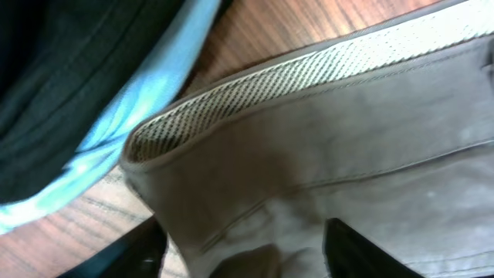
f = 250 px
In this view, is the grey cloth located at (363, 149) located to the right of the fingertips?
yes
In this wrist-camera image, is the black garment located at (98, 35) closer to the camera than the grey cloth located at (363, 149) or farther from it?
closer
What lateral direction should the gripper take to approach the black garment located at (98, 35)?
left
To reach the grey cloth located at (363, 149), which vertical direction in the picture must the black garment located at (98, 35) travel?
down
